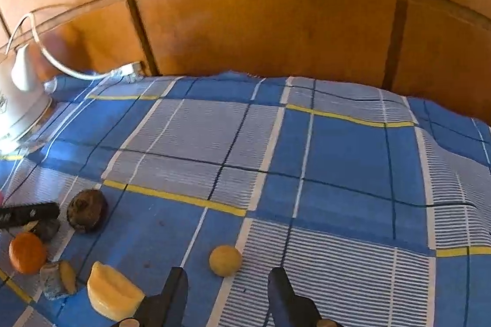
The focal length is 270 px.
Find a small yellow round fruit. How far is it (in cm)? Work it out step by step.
Location: (224, 259)
Edge pixels: (213, 272), (236, 249)
Apparent size = sqrt((236 - 213)**2 + (272 - 249)**2) = 33 px
Actual size ~ 2.5 cm
Distance from the camera = focal length * actual size / apparent size = 270 * 2.5 / 33 = 20.5 cm
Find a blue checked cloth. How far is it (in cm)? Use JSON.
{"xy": [418, 222], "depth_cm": 20.2}
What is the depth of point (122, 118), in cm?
34.4
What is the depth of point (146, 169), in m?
0.28
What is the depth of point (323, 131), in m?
0.28
